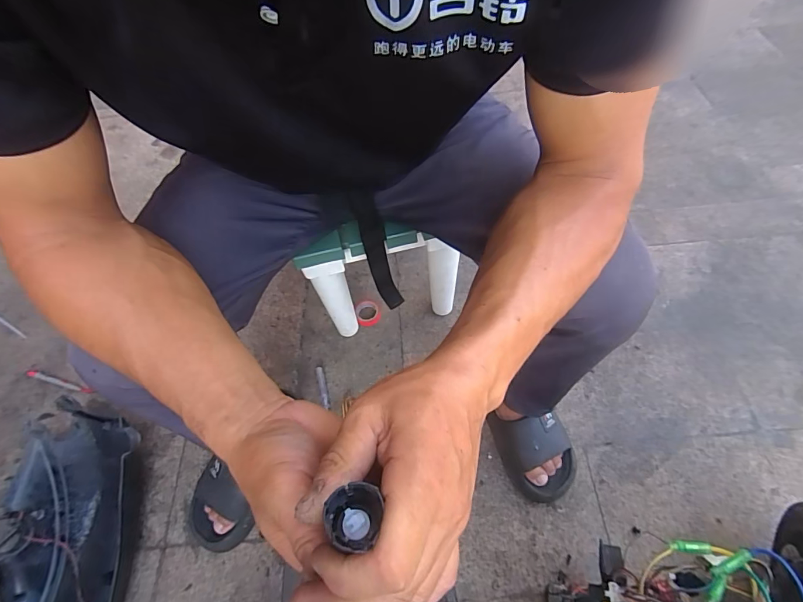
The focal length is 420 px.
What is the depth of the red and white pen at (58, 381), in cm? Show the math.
Edges: (26, 371), (90, 392)
Physical size parallel to the image plane ≈ 13.3 cm
Size in pixels = √((90 − 26)² + (392 − 371)²) = 67 px
Distance = focal length × physical size ÷ size in pixels = 420 × 13.3 ÷ 67 = 83.4 cm
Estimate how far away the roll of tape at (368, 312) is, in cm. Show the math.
Edges: (368, 300), (368, 327)
Physical size parallel to the image plane ≈ 5.5 cm
Size in pixels = 327 − 300 = 27 px
Distance = focal length × physical size ÷ size in pixels = 420 × 5.5 ÷ 27 = 85.6 cm
